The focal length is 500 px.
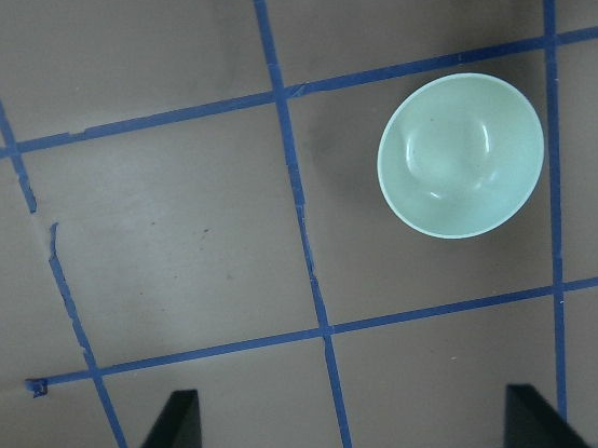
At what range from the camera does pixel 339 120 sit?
1.475 ft

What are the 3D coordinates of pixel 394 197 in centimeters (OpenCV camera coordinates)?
(8.2, -2.3, 42.6)

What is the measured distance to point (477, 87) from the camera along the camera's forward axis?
15.85 inches

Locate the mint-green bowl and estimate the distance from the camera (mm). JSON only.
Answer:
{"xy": [461, 154], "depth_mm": 450}

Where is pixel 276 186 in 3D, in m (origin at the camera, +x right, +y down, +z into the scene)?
(-0.021, -0.035, 0.470)

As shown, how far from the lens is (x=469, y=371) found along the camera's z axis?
0.536m

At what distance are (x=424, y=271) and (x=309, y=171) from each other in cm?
15.4

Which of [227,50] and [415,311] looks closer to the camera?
[227,50]

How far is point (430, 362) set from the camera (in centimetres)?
53.2

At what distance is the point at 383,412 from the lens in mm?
554

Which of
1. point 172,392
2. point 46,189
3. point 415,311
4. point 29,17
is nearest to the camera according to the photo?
point 29,17

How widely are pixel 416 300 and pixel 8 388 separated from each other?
0.442m

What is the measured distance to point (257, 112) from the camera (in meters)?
0.448

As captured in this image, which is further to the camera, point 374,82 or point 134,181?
point 134,181

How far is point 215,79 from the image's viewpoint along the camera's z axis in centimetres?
43.9

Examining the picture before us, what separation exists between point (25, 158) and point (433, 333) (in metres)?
0.430

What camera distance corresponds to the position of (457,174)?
1.494ft

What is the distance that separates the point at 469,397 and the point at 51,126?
501mm
